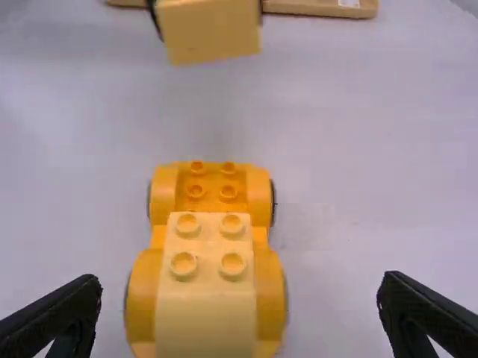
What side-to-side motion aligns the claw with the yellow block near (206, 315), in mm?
left 11
